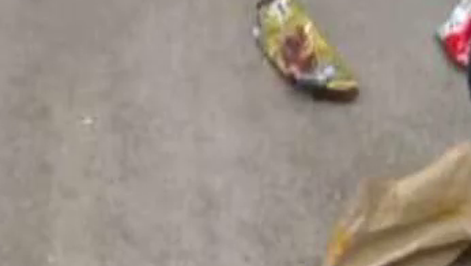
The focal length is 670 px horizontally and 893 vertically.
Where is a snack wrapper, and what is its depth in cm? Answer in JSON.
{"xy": [287, 38], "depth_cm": 89.9}
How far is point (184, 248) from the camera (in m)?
0.652
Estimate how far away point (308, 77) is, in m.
0.833
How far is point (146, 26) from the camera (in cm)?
97.5
